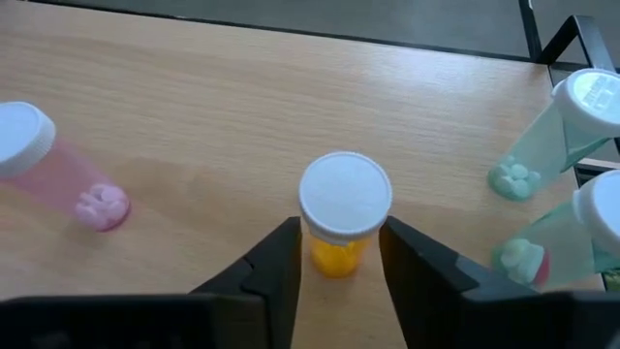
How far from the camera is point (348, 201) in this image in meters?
0.08

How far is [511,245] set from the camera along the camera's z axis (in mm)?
136

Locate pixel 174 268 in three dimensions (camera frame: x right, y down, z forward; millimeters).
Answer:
(-63, 41, 139)

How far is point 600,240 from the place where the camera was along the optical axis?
8.9 centimetres

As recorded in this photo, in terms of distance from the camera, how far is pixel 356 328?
0.416 feet

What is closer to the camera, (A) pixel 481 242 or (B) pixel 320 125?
(A) pixel 481 242

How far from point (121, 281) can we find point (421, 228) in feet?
0.45

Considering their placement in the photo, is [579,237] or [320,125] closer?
[579,237]

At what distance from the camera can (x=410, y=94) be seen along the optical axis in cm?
19.2

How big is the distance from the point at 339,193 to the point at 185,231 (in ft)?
0.31

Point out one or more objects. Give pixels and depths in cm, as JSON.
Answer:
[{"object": "pink white-capped bottle", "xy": [58, 165], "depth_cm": 11.0}, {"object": "white cap", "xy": [341, 207], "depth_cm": 8.3}]

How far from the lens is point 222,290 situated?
59 millimetres

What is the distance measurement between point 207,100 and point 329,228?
0.14 metres

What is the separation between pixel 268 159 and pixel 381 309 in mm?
91

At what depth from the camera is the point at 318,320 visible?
0.13 metres

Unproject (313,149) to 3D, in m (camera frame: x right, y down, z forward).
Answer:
(-0.002, -0.013, 0.172)

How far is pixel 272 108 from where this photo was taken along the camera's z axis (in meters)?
0.19

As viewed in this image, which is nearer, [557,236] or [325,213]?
[325,213]
